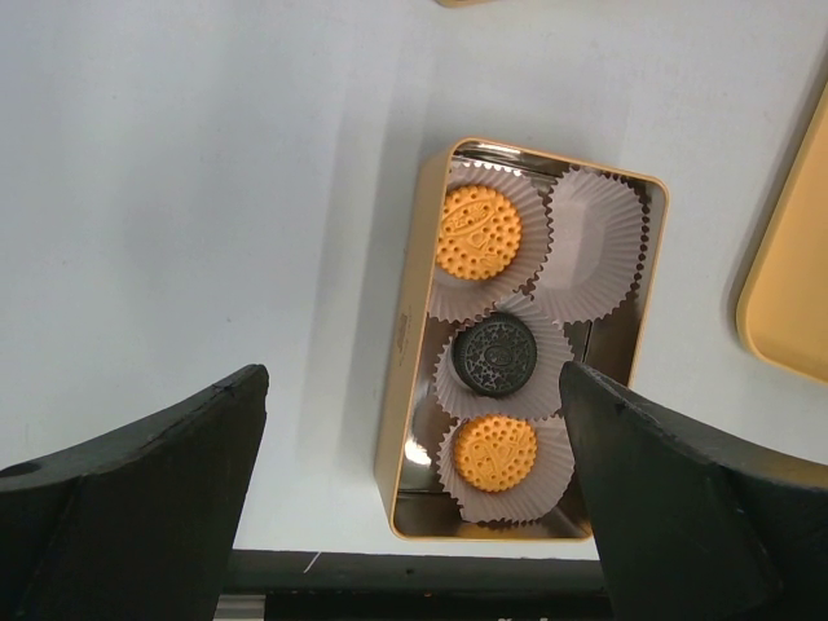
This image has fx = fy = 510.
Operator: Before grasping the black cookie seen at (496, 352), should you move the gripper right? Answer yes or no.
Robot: yes
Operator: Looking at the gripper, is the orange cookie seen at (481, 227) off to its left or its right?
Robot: right
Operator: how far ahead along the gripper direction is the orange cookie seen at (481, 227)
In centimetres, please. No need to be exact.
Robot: around 11 centimetres
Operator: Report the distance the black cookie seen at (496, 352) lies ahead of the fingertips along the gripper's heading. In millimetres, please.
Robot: around 74 millimetres
